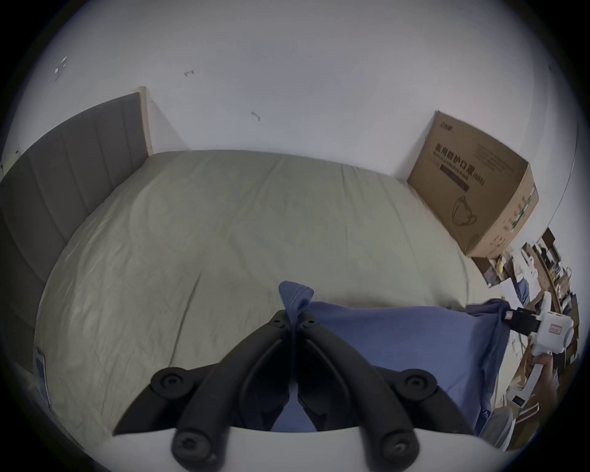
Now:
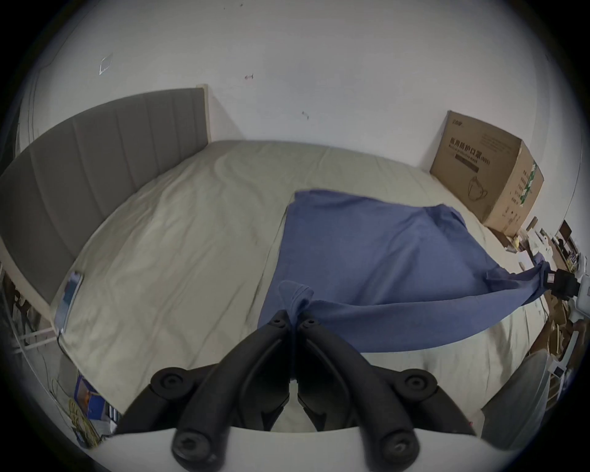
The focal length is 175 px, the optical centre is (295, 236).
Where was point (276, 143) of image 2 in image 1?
[219, 155]
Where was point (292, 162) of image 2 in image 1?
[224, 191]
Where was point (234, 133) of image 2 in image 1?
[176, 142]
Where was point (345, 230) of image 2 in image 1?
hidden
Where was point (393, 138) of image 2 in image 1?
[365, 143]
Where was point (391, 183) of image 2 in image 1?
[356, 216]
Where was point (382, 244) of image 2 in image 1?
hidden
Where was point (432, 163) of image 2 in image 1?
[411, 171]
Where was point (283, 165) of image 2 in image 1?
[209, 201]
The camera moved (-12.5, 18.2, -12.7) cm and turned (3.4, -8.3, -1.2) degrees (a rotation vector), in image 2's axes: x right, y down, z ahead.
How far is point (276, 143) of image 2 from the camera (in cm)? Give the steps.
In image 1: (219, 155)
Lens distortion: too large to triangulate
Depth ≈ 86.7 cm
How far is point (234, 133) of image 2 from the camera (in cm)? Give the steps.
In image 1: (176, 142)
Lens distortion: too large to triangulate
Depth ≈ 92.0 cm
